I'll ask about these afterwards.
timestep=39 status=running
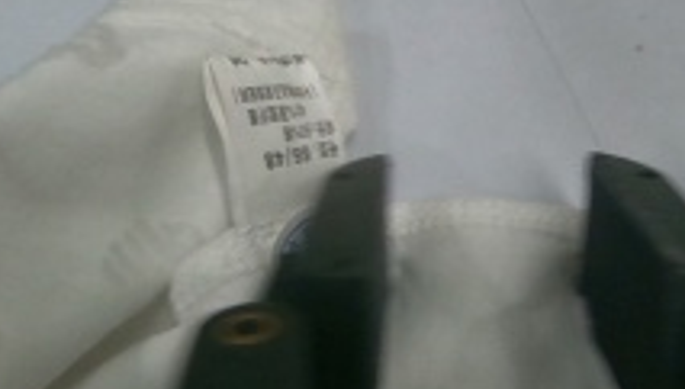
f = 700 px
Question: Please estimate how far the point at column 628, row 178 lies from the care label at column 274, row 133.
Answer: roughly 4.8 cm

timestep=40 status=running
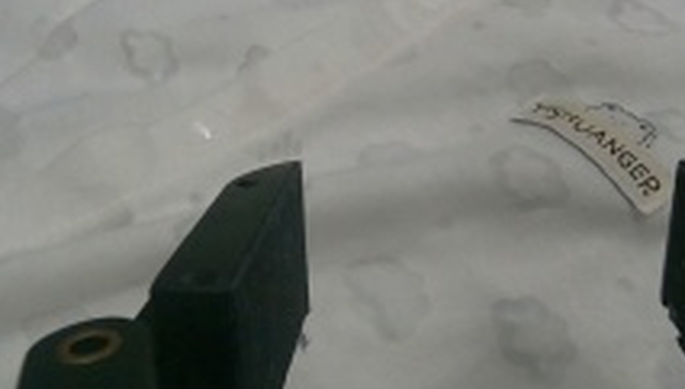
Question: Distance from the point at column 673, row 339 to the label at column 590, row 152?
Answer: Looks like 4.3 cm.

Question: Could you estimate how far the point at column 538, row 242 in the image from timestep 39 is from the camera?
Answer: That's 11.1 cm.

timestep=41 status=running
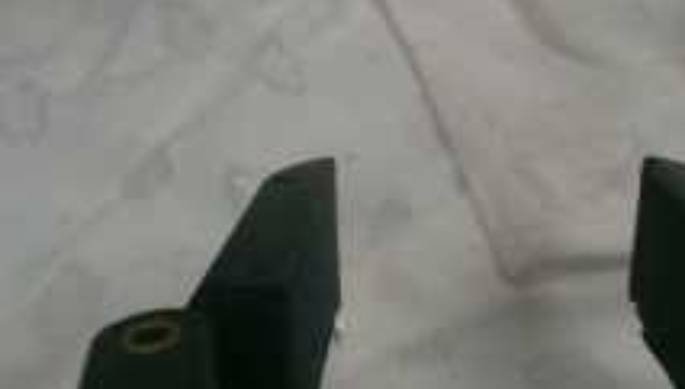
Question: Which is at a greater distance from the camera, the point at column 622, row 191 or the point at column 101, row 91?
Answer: I'd go with the point at column 101, row 91.

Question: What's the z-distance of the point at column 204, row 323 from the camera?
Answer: It's about 7.1 cm away.

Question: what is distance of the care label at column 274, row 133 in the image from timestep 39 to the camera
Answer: It's roughly 9.9 cm from the lens.

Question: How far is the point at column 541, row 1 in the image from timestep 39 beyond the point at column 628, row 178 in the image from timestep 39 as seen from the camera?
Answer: Roughly 4.6 cm farther from the camera.

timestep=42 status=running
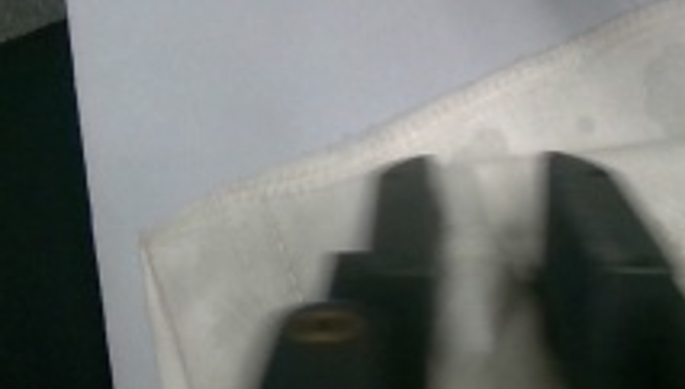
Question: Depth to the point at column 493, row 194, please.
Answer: Roughly 10.8 cm.

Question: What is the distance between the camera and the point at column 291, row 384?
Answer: 6.2 cm.

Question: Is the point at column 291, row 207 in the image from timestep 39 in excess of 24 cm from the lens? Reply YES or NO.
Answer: NO.

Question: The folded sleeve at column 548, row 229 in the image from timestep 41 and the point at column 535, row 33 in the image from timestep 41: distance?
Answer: I'd say 5.5 cm.

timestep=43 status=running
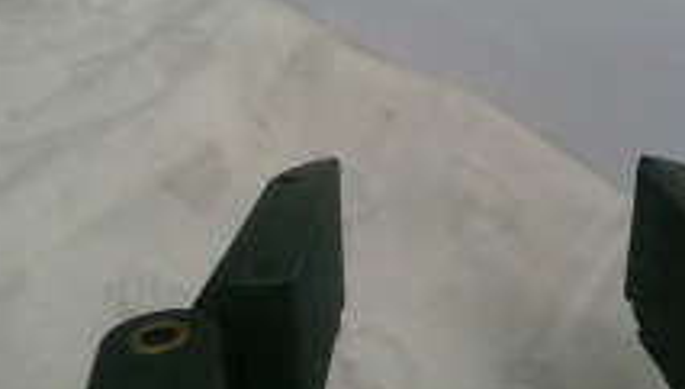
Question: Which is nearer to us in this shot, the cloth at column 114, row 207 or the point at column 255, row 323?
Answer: Going with the point at column 255, row 323.

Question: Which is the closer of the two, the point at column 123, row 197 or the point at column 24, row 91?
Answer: Should be the point at column 123, row 197.

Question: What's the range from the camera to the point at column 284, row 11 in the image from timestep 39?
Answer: Close to 11.2 cm.

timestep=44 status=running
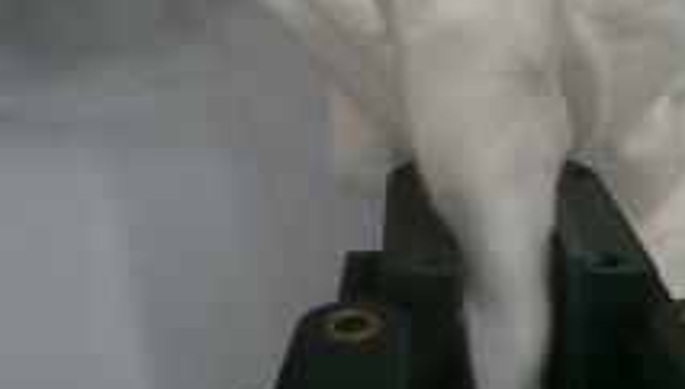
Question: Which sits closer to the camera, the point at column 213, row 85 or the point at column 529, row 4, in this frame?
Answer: The nearer one is the point at column 529, row 4.

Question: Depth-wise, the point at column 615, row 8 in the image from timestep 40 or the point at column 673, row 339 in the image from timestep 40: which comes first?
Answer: The nearer one is the point at column 673, row 339 in the image from timestep 40.

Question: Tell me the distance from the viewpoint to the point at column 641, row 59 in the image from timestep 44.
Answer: Maybe 11.3 cm.

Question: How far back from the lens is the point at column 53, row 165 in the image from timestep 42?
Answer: The point at column 53, row 165 in the image from timestep 42 sits about 22.8 cm away.

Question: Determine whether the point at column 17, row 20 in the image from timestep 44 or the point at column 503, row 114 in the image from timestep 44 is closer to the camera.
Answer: The point at column 503, row 114 in the image from timestep 44 is nearer the lens.

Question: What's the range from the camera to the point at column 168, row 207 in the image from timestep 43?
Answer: The depth is 17.7 cm.

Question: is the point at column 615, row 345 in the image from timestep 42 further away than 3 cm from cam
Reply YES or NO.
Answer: YES.

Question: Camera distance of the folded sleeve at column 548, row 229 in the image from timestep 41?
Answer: Its depth is about 13.8 cm.

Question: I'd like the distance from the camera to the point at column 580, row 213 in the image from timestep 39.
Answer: Around 11.2 cm.

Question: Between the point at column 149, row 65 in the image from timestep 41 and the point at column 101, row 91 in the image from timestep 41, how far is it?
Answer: Around 1.3 cm.

